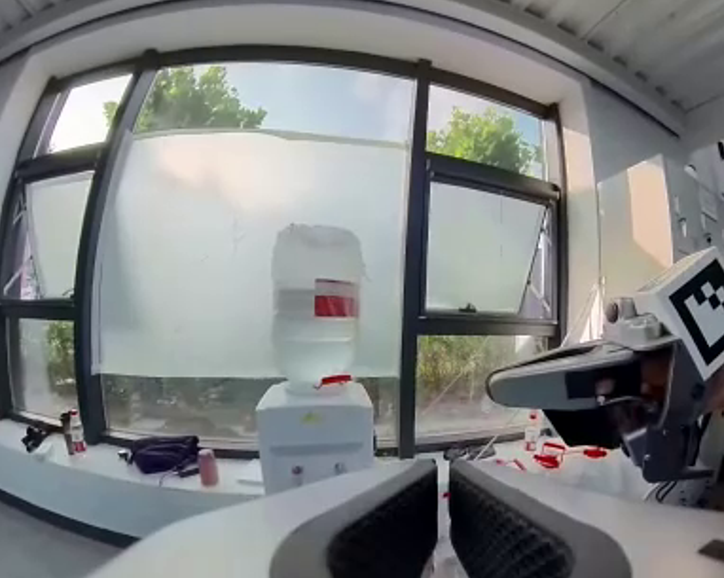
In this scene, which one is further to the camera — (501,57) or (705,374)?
(501,57)

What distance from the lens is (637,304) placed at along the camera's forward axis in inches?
6.04

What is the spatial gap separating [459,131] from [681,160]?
1910 millimetres

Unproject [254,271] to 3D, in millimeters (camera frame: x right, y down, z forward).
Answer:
(-516, -85, 1413)

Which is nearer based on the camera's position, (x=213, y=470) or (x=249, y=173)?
(x=213, y=470)

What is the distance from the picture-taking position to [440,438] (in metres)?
1.347

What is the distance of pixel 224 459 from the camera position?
1.248 metres

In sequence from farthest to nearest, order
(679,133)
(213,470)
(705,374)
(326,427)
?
1. (679,133)
2. (213,470)
3. (326,427)
4. (705,374)

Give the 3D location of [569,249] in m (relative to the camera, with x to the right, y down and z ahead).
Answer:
(1.187, -0.265, 1.388)

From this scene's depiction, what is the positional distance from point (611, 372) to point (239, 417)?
156.8 cm

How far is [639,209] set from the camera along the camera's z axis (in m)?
0.906

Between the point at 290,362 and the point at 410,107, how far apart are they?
4.942 ft

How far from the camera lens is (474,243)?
1463 mm

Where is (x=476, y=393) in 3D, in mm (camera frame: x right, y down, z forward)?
(636, 599, 1472)

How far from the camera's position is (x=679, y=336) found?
0.339 feet

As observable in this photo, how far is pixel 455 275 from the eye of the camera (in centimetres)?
144.3

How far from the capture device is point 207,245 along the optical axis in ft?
4.657

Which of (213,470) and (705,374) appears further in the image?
(213,470)

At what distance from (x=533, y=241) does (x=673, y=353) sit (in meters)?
1.648

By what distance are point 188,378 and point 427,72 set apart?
2098mm

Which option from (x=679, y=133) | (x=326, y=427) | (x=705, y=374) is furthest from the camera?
(x=679, y=133)

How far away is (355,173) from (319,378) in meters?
1.090

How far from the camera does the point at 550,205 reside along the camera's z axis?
1479mm
